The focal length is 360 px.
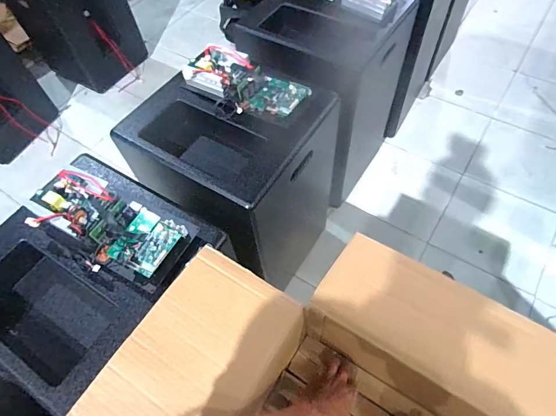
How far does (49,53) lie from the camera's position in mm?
1923

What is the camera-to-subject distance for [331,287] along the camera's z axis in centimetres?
56.4

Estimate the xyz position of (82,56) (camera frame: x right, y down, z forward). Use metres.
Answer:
(-1.047, -0.816, 1.914)

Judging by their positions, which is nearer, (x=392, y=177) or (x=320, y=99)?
(x=320, y=99)

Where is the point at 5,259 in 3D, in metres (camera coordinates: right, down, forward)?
(-0.539, 0.102, 0.705)

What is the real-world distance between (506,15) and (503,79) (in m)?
0.52

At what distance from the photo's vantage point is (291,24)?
107.9cm

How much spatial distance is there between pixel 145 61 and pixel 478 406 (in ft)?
7.05

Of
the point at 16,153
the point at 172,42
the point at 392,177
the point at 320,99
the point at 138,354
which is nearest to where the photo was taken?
the point at 138,354

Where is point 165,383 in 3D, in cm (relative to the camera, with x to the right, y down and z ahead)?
(-15.4, 24.1, 48.8)

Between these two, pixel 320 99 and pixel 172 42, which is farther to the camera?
pixel 172 42

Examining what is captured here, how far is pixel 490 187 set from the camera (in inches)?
58.63

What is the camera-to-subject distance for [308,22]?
1065 millimetres

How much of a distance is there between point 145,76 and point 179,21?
17.09 inches

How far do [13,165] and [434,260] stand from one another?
1917 mm

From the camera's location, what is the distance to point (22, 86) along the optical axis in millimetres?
1687

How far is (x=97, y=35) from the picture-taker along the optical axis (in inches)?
71.15

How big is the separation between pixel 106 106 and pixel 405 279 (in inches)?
69.28

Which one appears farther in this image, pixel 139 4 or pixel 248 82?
pixel 139 4

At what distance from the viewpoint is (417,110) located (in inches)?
69.15

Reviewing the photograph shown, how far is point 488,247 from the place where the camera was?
1373 mm

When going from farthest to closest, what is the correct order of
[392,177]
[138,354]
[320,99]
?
[392,177], [320,99], [138,354]

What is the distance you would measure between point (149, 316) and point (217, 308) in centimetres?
10.1
